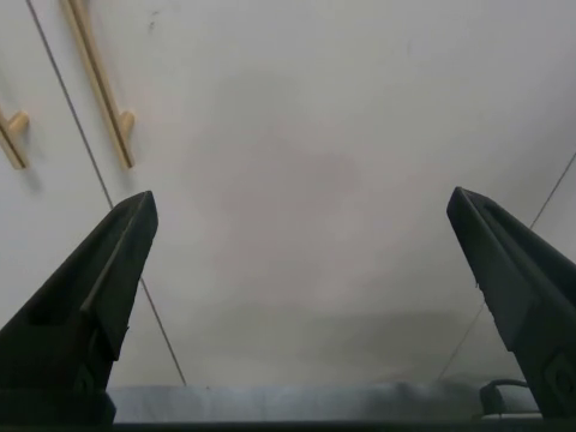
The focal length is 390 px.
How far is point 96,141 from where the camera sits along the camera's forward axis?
28.5 centimetres

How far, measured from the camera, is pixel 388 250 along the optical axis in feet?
1.290

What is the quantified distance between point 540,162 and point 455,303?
0.687 ft

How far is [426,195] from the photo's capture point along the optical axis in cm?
34.3

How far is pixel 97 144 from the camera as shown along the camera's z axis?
28.8 centimetres

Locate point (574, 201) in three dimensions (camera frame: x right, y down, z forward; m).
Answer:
(0.263, -0.014, 0.360)

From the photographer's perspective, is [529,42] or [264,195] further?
[264,195]

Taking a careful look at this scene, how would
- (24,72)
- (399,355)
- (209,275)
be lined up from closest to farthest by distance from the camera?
1. (24,72)
2. (209,275)
3. (399,355)

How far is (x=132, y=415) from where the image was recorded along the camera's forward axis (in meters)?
0.716

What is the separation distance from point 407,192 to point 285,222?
111 millimetres

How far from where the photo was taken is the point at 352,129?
0.292 m

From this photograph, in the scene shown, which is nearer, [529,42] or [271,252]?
[529,42]

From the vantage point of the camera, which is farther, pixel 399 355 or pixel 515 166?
pixel 399 355

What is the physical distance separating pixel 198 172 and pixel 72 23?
130mm

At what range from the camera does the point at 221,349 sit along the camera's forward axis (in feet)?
1.734

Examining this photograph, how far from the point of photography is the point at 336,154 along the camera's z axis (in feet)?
1.006

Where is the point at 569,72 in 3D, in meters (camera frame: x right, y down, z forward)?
(0.194, -0.099, 0.271)

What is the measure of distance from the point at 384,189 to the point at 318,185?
0.188 feet

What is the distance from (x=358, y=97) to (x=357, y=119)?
17 mm

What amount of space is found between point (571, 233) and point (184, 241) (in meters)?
0.384

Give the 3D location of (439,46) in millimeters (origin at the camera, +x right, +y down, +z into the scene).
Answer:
(97, -109, 252)

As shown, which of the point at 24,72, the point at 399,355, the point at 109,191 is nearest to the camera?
the point at 24,72

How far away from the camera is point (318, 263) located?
40.1 centimetres
